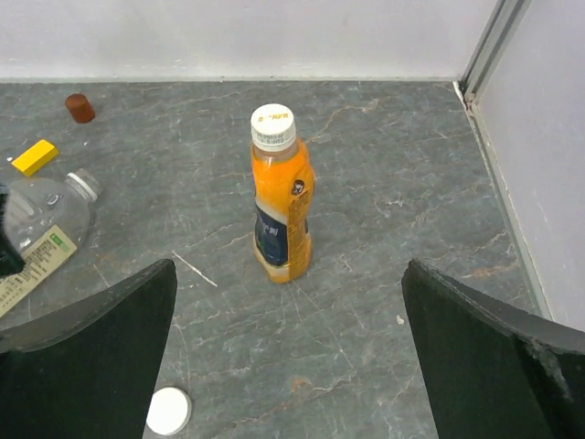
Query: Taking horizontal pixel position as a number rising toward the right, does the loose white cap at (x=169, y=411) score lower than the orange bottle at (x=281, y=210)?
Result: yes
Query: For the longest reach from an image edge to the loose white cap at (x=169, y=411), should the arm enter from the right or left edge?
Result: right
